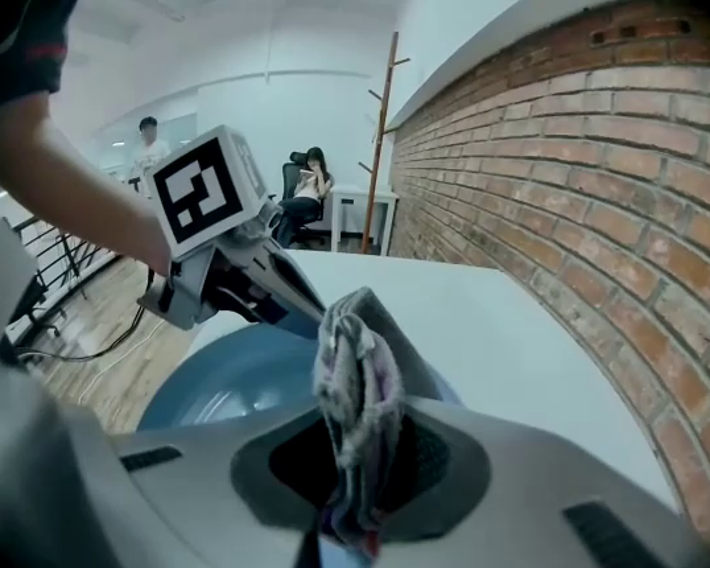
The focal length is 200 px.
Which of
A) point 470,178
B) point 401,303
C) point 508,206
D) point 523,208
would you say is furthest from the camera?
point 470,178

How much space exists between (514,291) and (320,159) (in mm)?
2234

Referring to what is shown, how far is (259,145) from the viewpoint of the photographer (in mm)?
2154

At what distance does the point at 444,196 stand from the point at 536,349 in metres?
0.84

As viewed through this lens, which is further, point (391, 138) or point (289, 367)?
point (391, 138)

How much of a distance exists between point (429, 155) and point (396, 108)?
65.9cm

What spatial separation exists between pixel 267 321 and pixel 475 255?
2.201 feet

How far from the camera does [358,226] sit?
2.70 m

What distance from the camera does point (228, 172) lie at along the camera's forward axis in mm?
103

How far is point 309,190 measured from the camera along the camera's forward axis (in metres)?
2.03

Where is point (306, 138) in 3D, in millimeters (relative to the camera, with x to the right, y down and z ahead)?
(-603, -1809, 2144)

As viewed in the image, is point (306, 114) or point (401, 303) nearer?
point (401, 303)

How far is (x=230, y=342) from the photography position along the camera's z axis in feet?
0.56

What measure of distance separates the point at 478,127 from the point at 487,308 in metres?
0.72

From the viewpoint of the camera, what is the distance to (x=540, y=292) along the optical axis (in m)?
0.34

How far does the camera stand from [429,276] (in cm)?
40.3

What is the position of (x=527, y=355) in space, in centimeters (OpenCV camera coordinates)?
(25.1, 10.3, 22.3)

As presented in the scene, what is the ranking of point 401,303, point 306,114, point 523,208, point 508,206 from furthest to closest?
point 306,114, point 508,206, point 523,208, point 401,303

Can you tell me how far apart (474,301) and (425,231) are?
829mm

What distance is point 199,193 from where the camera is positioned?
101 millimetres

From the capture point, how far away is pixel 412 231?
1307mm

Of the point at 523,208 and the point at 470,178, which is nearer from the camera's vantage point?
the point at 523,208

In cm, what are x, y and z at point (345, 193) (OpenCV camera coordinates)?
(-9.0, -79.8, 167.8)
